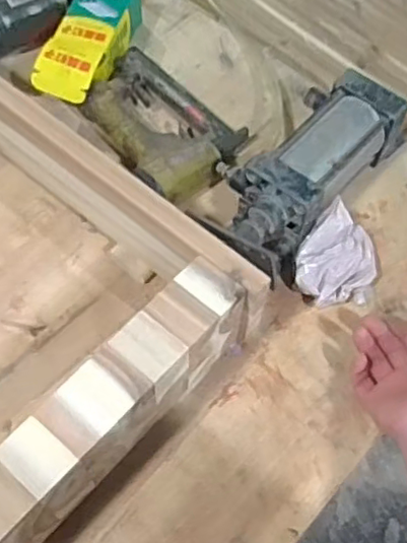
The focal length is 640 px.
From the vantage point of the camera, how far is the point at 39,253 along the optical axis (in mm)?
656

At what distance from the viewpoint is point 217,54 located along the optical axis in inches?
31.48

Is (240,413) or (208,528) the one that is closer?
(208,528)

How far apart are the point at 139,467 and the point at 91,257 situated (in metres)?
0.22

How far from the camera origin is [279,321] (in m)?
0.63

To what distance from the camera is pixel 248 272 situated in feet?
1.74

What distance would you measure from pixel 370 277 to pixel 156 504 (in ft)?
0.98

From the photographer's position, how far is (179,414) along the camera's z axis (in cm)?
57.7

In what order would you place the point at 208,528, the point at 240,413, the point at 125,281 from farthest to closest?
the point at 125,281
the point at 240,413
the point at 208,528

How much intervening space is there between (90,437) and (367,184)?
425mm

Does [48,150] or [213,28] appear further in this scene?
[213,28]

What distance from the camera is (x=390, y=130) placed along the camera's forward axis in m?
0.66

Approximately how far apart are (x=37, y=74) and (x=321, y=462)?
1.615ft

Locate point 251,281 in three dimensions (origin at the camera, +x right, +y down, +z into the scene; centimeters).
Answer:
(3.9, 0.9, 52.7)

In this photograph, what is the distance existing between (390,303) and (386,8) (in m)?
1.12

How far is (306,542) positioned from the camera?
1.28 metres

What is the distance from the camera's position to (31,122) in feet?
2.01

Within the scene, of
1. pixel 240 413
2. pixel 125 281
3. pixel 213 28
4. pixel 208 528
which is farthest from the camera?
pixel 213 28

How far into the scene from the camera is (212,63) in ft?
2.61

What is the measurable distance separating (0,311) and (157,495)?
0.782ft

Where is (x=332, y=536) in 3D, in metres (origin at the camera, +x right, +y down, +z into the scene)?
(0.273, 0.559, 1.292)

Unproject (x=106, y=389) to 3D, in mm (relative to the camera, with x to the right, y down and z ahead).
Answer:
(-74, 89, 474)
